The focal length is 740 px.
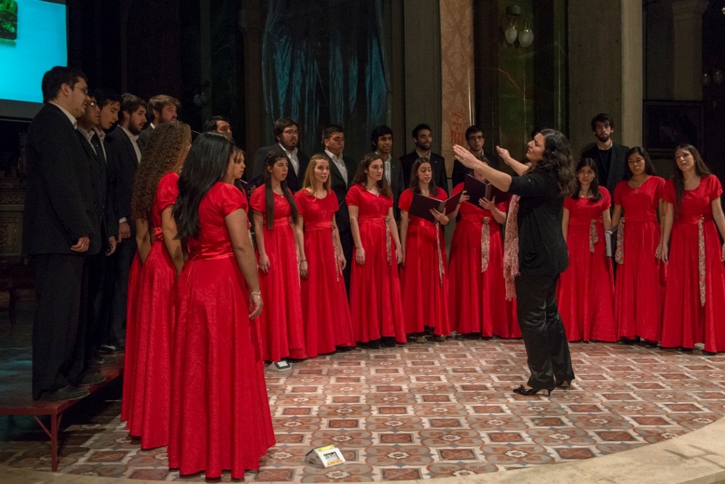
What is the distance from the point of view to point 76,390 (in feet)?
11.8

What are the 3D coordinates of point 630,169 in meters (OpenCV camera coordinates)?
(2.18, -0.59, 6.01)

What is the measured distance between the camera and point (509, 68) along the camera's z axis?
7.88 m

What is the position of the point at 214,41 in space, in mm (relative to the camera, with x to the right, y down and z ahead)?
(-1982, -2692, 9938)

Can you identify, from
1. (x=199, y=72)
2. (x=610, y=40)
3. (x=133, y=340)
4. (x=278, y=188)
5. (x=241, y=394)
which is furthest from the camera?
(x=199, y=72)

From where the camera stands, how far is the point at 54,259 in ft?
11.7

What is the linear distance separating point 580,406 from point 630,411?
0.91 ft

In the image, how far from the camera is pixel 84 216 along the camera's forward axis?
3590 mm

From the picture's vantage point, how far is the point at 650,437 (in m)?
3.71

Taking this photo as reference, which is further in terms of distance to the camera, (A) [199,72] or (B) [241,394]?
(A) [199,72]

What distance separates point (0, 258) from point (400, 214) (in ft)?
20.9

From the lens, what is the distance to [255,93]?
9695 mm

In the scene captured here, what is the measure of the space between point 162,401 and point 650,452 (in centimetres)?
234

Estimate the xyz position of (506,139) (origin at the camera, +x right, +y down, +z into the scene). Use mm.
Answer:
(1536, -1093, 7875)

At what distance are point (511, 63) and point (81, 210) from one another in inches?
217

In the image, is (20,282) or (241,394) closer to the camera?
(241,394)

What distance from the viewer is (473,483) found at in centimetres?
310

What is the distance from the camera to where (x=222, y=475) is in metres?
3.25

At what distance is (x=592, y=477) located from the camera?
3139mm

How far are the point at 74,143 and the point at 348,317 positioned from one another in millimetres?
2827

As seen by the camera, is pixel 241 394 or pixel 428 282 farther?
pixel 428 282

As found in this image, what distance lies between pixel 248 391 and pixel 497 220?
11.1 ft

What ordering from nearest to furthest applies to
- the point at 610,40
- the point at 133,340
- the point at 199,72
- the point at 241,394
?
the point at 241,394, the point at 133,340, the point at 610,40, the point at 199,72
